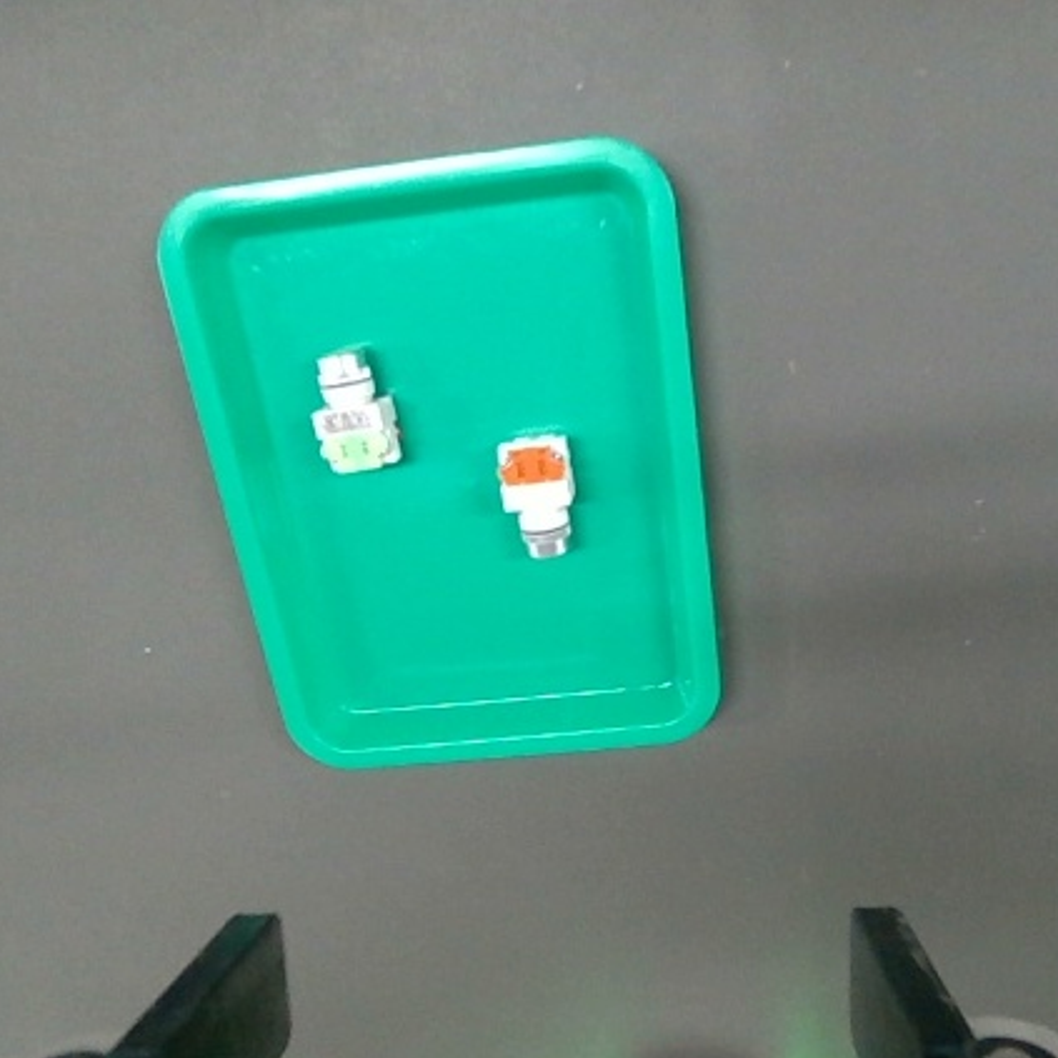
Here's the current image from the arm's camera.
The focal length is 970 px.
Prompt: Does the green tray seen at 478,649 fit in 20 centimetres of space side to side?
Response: no

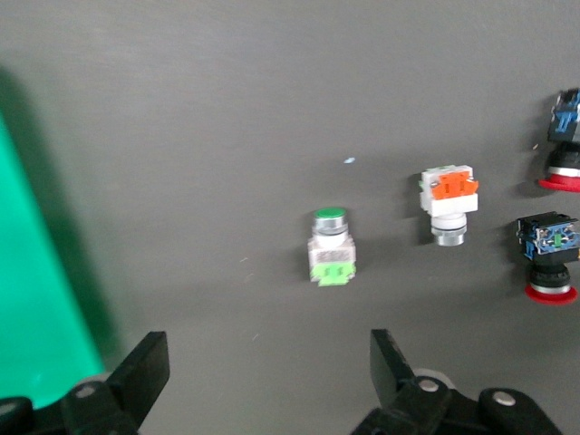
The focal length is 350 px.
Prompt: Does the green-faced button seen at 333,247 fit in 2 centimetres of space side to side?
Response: no

